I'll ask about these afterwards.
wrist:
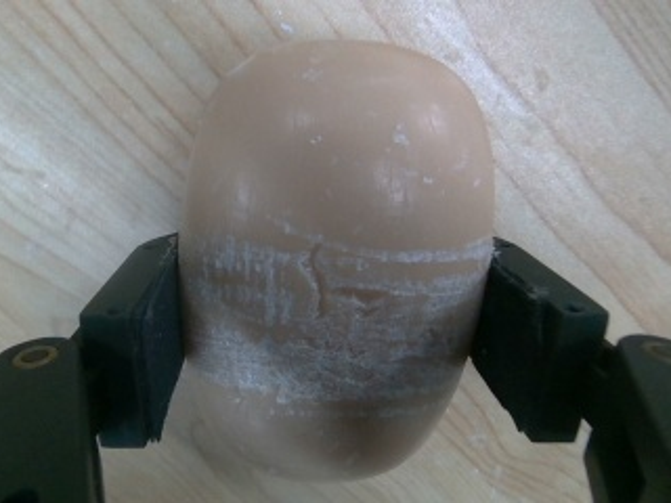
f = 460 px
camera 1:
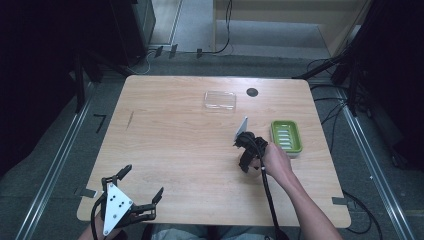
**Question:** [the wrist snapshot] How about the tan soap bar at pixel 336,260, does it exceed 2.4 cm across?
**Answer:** yes

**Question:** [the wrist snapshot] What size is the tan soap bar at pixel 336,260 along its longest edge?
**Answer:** 7.3 cm

